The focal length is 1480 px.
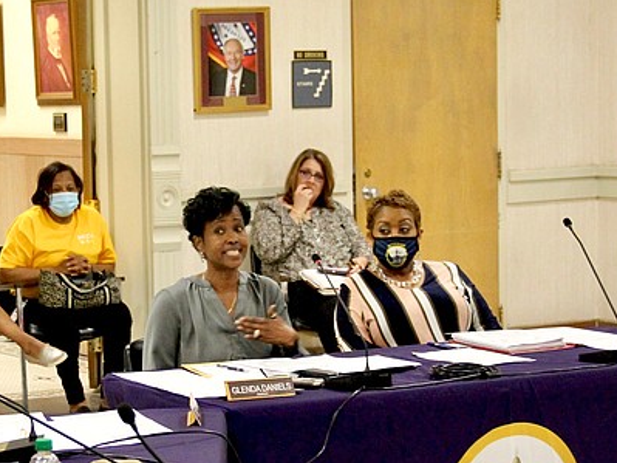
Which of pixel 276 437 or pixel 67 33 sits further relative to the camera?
pixel 67 33

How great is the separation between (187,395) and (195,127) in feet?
11.7

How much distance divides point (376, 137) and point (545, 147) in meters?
1.14

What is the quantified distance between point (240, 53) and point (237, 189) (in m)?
0.65

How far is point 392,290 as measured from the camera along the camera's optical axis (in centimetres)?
466

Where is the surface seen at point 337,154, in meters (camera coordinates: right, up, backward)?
(0.14, 0.38, -7.39)

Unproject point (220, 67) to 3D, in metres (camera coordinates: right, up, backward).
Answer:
(-0.42, 0.77, -7.01)

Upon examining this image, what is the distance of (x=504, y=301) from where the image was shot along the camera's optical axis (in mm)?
8076

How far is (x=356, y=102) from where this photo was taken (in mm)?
7467

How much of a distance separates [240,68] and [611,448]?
363cm

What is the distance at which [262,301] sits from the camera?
4.61 metres

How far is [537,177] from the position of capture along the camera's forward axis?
320 inches

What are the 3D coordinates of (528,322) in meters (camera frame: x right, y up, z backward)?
(1.20, -0.50, -8.15)

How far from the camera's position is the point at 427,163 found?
25.4 feet

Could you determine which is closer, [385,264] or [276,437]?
[276,437]

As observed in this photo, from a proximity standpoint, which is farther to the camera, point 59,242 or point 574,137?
point 574,137

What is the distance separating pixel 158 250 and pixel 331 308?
1778 mm

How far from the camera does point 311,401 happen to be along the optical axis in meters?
3.47

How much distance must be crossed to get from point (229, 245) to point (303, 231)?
2057mm

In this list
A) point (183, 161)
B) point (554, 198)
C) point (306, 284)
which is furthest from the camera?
point (554, 198)

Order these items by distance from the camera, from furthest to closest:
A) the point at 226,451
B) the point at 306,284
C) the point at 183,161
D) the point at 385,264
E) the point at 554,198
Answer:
the point at 554,198 > the point at 183,161 > the point at 306,284 > the point at 385,264 > the point at 226,451

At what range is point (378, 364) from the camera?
391 centimetres

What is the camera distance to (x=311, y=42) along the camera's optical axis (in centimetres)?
729
